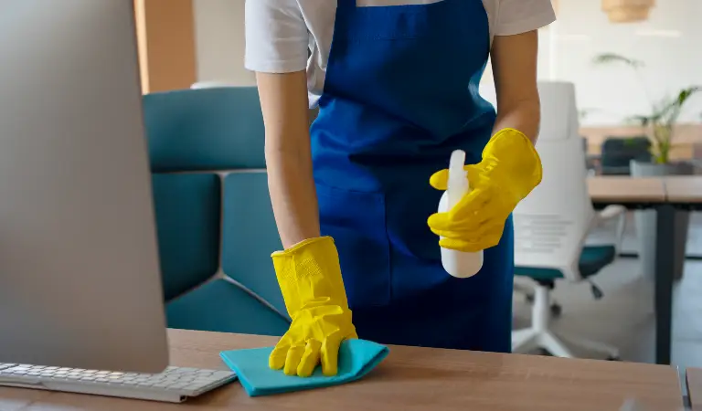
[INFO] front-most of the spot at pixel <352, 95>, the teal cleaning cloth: teal cleaning cloth
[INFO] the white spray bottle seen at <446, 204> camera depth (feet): 5.5
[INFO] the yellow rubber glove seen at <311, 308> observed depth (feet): 5.6
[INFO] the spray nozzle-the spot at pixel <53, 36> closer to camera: spot at pixel <53, 36>
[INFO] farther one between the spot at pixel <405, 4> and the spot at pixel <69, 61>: spot at pixel <405, 4>
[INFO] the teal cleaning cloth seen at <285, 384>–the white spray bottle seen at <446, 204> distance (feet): 1.2
